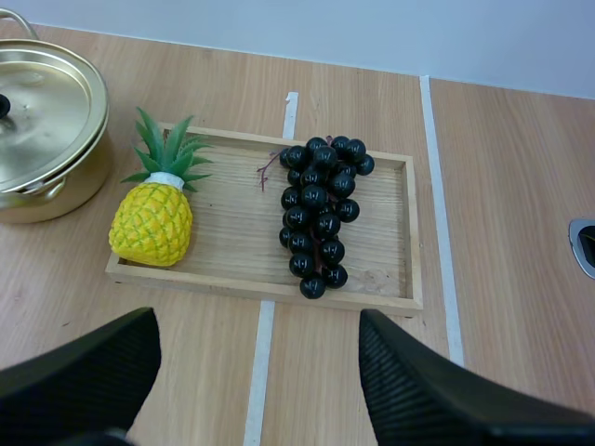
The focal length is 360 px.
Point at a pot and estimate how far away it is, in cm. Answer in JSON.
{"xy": [54, 109], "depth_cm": 29.6}
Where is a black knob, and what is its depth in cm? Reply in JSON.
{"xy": [5, 104], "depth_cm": 28.5}
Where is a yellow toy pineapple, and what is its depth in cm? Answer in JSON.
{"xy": [152, 225], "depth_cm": 26.5}
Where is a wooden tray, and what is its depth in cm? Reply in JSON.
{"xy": [236, 257], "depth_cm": 32.0}
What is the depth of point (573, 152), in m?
0.427
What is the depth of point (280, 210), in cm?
34.4
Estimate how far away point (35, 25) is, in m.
0.436
